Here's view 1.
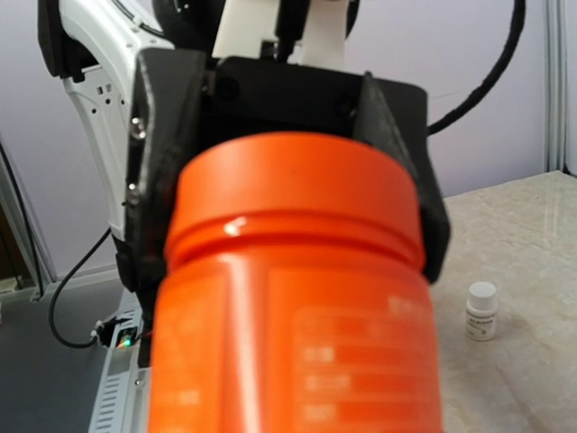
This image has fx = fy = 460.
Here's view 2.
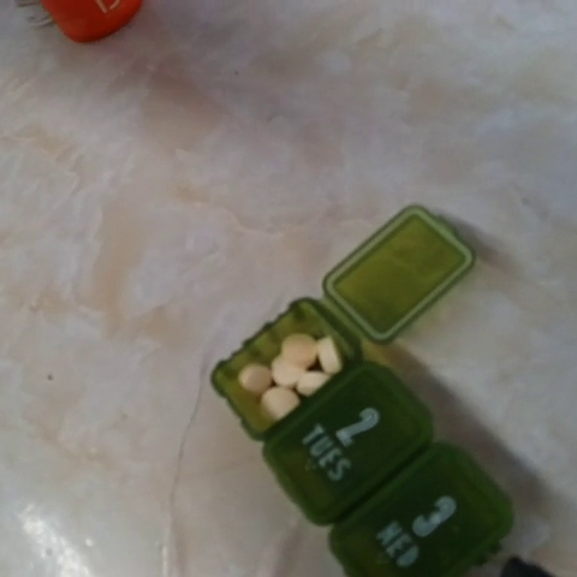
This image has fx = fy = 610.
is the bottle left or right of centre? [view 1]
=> right
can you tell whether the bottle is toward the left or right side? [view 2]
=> left
